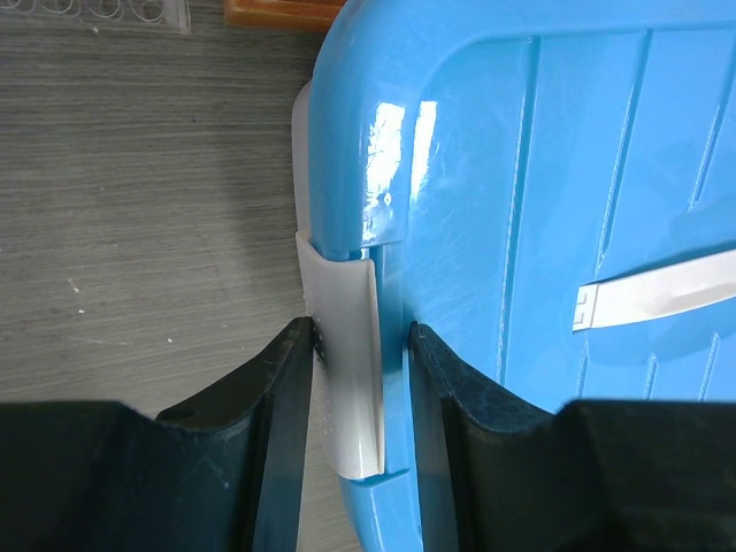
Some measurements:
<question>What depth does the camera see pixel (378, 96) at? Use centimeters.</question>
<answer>10.9</answer>
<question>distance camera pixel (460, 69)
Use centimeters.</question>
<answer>12.1</answer>
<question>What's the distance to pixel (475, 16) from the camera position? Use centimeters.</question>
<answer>11.1</answer>
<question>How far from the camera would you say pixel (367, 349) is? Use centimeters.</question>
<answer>13.5</answer>
